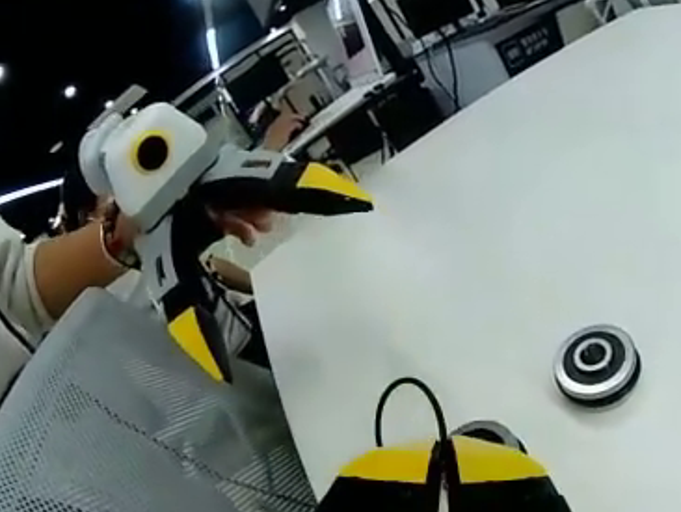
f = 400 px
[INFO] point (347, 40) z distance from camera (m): 0.812
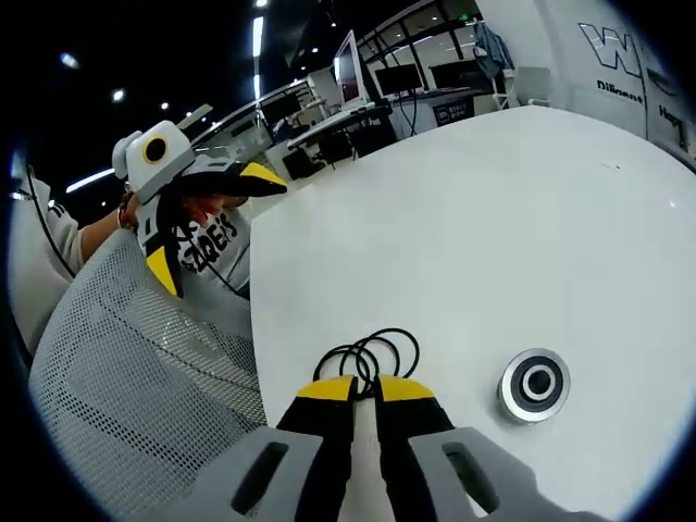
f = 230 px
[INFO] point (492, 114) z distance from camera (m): 0.537
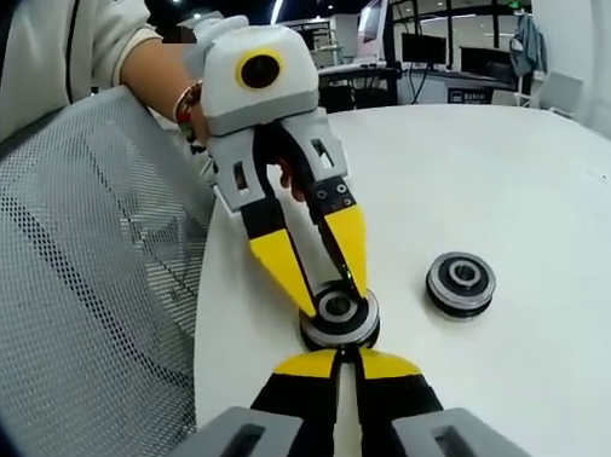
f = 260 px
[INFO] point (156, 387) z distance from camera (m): 0.119
